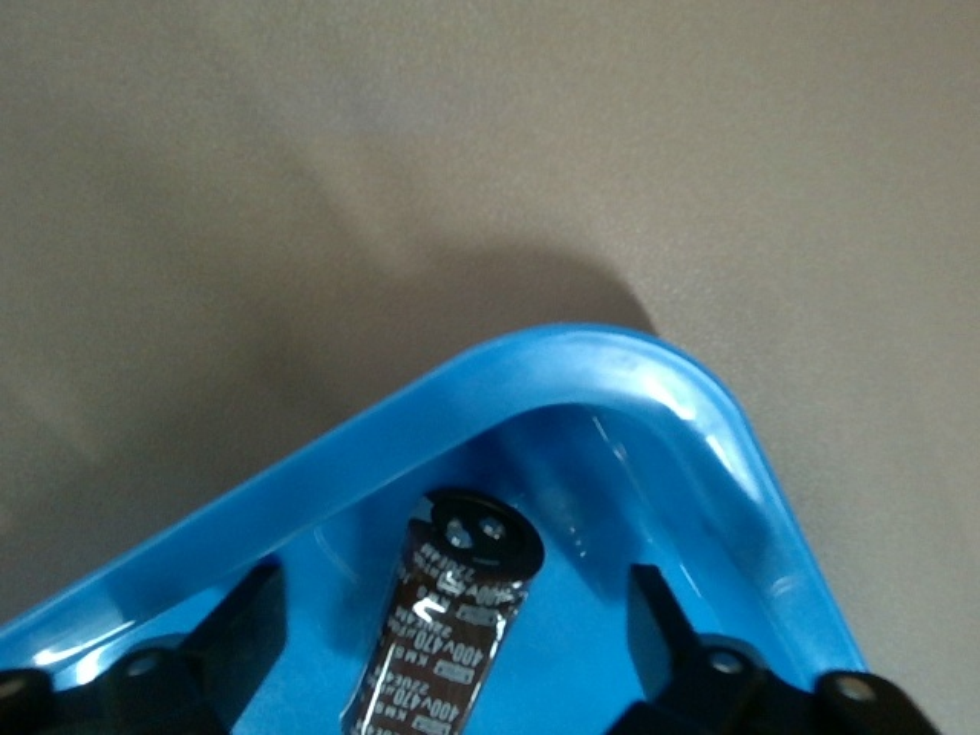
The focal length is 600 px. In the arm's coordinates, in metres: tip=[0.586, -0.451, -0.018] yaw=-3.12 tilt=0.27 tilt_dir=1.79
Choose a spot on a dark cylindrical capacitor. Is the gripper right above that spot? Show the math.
Dark cylindrical capacitor: at (470, 552)
Where the gripper would land: (457, 598)
Offset right in the picture ≈ 0.005 m
Offset up in the picture ≈ 0.040 m
Picture right, in the arm's axes = (cos(yaw), sin(yaw)) = (cos(-3.12), sin(-3.12)) = (-1.000, -0.022)
Picture up, in the arm's axes = (-sin(yaw), cos(yaw)) = (0.022, -1.000)
Move = offset right * picture right + offset up * picture up = 0.005 * (-1.000, -0.022) + 0.040 * (0.022, -1.000) = (-0.004, -0.040) m
New position = tip + move = (0.586, -0.451) + (-0.004, -0.040) = (0.582, -0.491) m
Length of the move = sqrt((-0.004)^2 + (-0.040)^2) = 0.040 m
Lined up (within 0.02 m)? 0.040 >= 0.02, so no
